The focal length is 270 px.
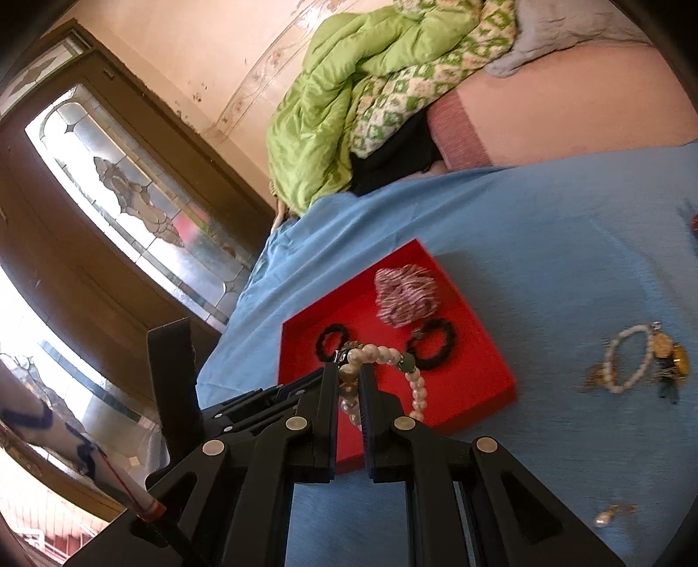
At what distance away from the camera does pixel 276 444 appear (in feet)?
0.22

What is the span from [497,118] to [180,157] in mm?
1135

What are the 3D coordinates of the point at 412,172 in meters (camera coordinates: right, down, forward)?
(0.154, -0.289, 0.541)

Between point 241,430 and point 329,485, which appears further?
point 329,485

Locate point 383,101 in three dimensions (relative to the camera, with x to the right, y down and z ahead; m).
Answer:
(0.081, -0.417, 0.443)

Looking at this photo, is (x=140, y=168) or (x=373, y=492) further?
(x=140, y=168)

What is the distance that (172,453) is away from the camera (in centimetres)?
11.3

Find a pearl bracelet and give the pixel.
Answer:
[380,354]

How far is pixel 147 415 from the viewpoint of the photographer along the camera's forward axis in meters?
0.74

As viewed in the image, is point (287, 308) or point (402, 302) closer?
point (402, 302)

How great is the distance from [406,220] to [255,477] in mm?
458

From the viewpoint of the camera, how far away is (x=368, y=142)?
20.64 inches

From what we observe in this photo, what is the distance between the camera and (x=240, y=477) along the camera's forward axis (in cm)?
6.1

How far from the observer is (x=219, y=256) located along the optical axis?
101.4 cm

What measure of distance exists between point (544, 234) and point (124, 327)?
113.8 centimetres

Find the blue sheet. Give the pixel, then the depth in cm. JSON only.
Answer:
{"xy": [544, 244], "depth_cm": 23.7}

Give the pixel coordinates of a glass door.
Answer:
[130,201]

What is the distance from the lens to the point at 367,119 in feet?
1.63

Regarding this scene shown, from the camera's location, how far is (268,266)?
740 millimetres

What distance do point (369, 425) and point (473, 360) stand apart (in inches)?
7.10
